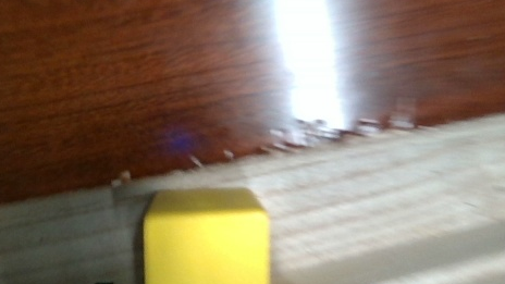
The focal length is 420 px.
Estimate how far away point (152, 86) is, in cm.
12.3
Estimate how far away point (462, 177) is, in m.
0.241
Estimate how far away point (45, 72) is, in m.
0.118
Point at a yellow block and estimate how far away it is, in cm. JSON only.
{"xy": [206, 234], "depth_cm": 16.6}
